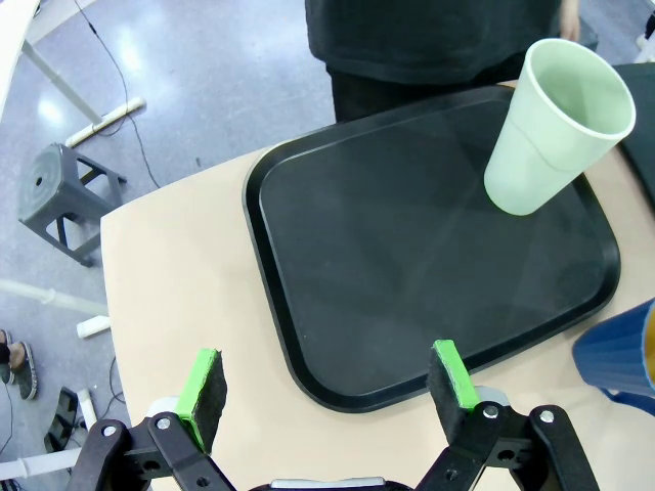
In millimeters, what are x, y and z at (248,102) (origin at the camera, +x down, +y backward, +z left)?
(-637, -1478, 336)

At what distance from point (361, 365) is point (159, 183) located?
1.39m

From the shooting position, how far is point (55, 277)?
4.401ft

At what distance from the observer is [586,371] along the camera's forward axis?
10.44 inches

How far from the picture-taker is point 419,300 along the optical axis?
12.44 inches

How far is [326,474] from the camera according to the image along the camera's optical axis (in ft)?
0.93

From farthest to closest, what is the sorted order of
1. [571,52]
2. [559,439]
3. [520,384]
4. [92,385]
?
[92,385]
[520,384]
[571,52]
[559,439]

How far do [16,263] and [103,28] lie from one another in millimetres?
1593

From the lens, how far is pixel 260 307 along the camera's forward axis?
333mm

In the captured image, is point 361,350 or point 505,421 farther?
point 361,350

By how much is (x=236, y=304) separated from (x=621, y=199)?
43.3 centimetres

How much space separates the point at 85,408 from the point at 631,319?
5.245 ft

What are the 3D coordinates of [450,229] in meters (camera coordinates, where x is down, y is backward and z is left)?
(-0.020, -0.331, -0.115)

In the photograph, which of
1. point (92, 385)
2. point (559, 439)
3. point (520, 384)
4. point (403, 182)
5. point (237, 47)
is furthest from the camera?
point (237, 47)

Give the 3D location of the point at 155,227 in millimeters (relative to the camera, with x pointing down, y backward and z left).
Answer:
(-26, -367, 184)

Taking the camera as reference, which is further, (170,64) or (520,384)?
(170,64)

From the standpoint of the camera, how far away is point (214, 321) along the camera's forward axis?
0.33m

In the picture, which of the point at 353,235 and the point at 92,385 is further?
the point at 92,385

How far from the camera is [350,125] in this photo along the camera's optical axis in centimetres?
36.2

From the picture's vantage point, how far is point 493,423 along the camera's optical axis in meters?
0.09

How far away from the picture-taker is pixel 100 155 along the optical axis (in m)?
1.51

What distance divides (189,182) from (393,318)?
0.25 metres

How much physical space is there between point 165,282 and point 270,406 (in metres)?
0.16
